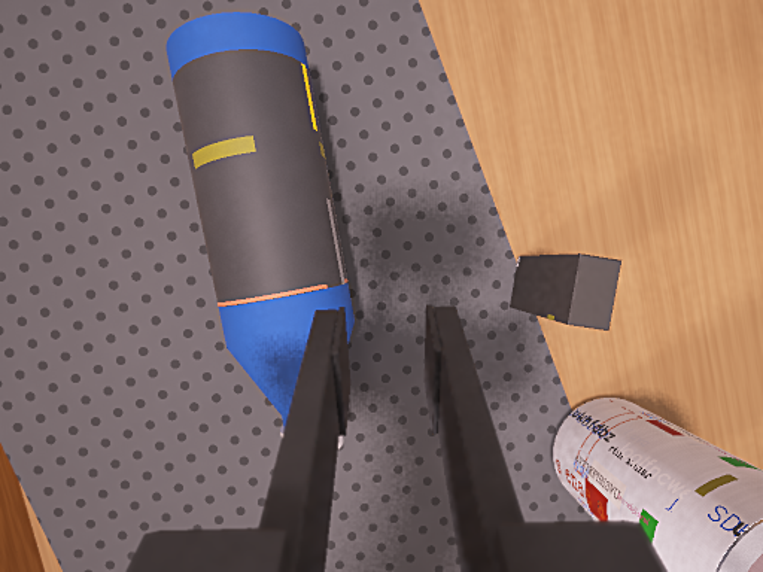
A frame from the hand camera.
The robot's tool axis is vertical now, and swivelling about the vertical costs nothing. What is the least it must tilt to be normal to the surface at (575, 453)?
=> 90 deg
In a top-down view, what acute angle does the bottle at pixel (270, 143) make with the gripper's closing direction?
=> 82 deg
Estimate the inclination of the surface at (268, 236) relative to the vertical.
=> 83 deg
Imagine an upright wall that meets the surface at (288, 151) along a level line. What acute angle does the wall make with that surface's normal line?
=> 34 deg
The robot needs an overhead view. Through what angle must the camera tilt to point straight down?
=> 4 deg
